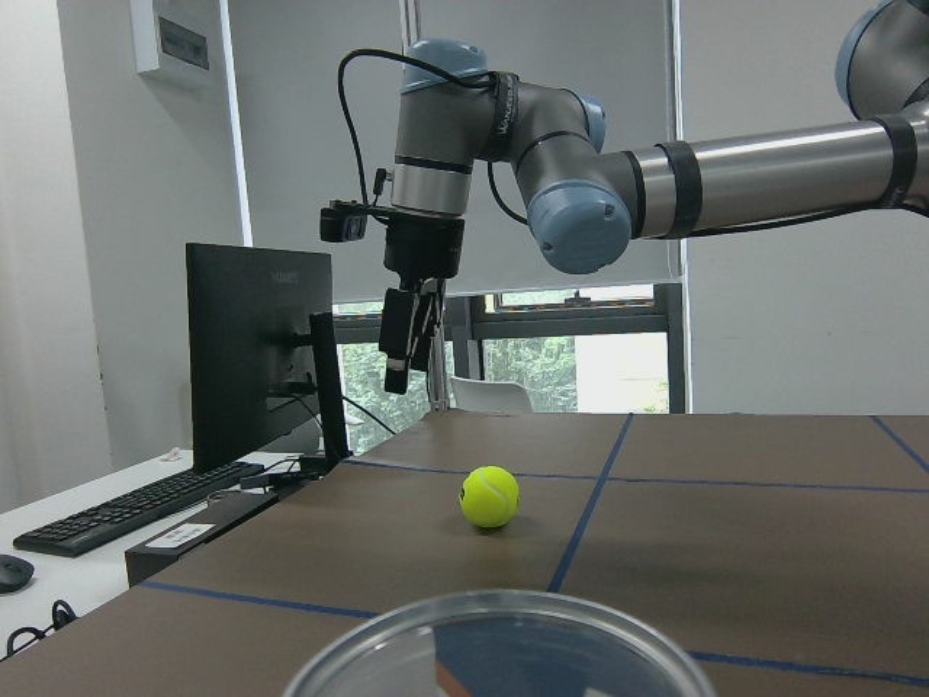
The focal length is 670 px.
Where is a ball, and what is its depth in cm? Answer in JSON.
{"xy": [488, 494], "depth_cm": 73.0}
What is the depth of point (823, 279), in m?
2.180
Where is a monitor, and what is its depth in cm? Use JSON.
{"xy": [266, 378], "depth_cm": 108.5}
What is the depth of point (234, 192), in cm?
267.8
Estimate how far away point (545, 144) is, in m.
0.561
